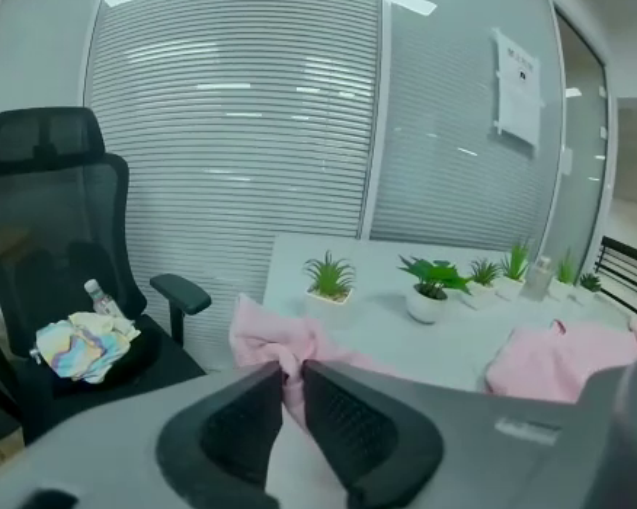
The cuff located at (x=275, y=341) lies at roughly 11.9 centimetres from the camera.
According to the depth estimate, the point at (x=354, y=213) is 75.8 centimetres from the camera.
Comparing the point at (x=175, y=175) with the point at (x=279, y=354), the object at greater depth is the point at (x=175, y=175).
